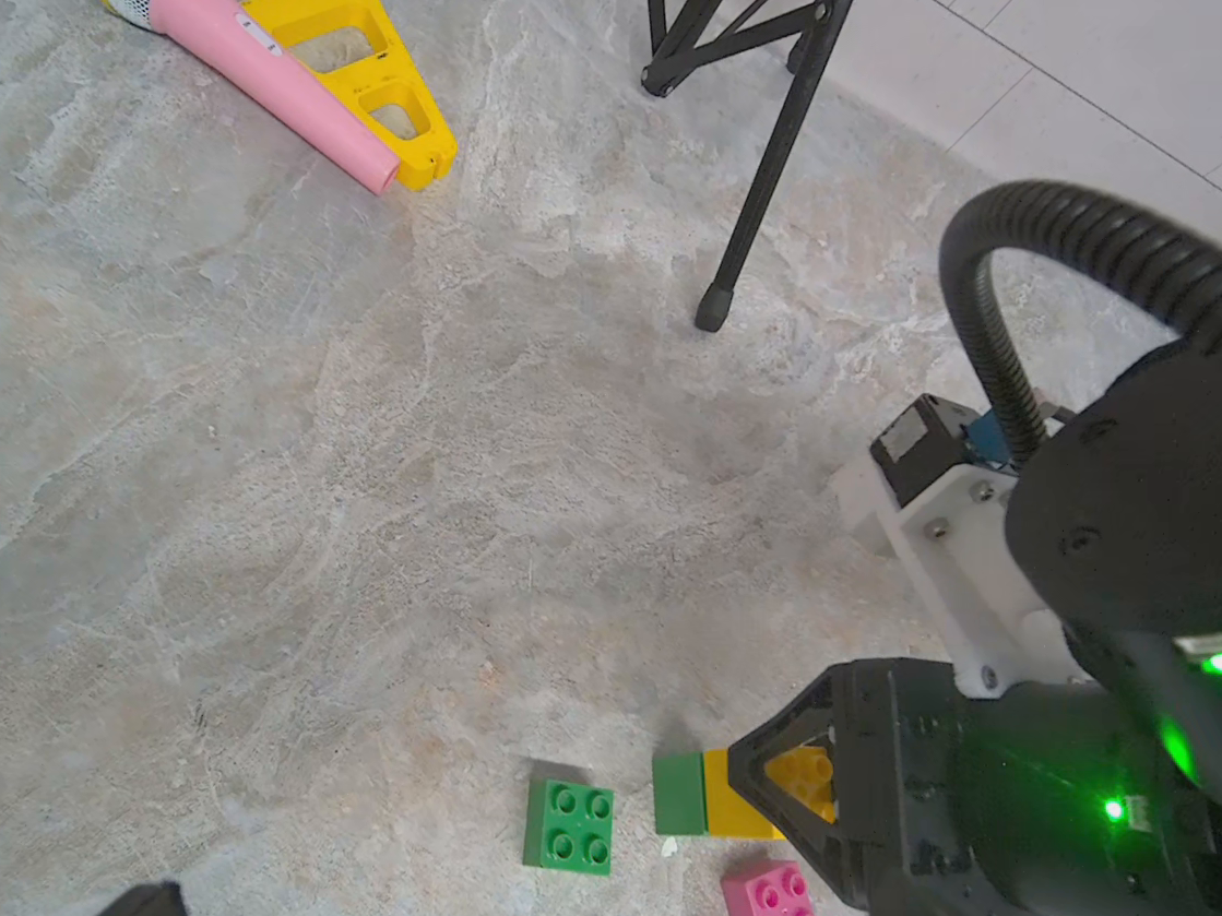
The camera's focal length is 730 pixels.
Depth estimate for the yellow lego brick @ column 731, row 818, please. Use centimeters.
about 29.6 centimeters
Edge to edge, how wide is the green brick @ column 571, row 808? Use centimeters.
about 3.5 centimeters
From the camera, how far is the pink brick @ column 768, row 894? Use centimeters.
about 32.4 centimeters
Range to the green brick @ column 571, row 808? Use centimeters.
about 30.2 centimeters
